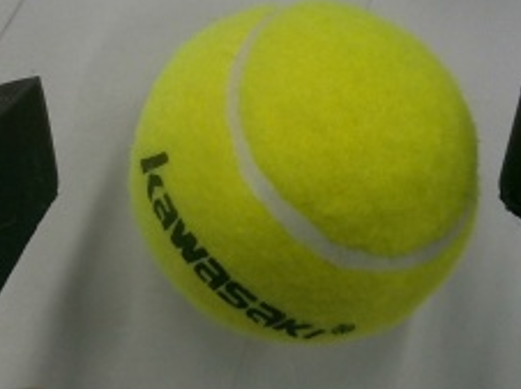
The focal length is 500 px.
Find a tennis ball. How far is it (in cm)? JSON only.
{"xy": [303, 176], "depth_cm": 7.3}
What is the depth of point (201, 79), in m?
0.083
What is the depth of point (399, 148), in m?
0.076
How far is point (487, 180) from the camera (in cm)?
15.0
